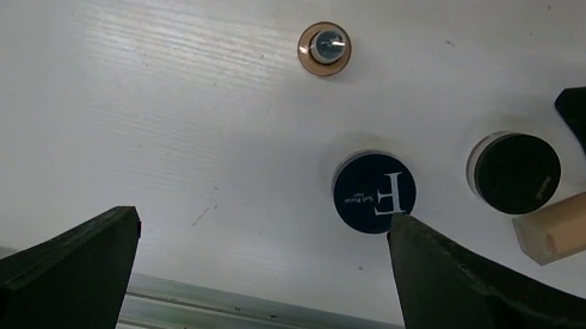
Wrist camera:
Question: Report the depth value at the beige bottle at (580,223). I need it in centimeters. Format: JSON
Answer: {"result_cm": 35.1}

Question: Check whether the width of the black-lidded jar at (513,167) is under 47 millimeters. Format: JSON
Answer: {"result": false}

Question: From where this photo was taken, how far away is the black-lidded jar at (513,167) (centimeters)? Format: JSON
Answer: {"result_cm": 34.9}

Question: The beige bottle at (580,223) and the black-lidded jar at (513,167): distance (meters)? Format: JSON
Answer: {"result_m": 0.067}

